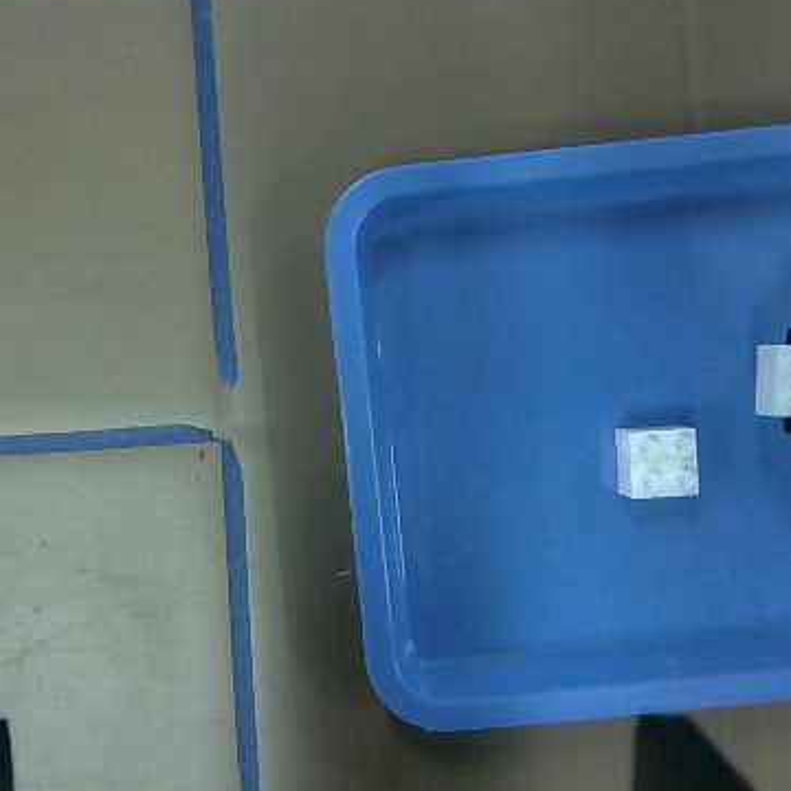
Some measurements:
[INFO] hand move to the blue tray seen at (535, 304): 12.6 centimeters right; 4.7 centimeters up; 35.4 centimeters forward.
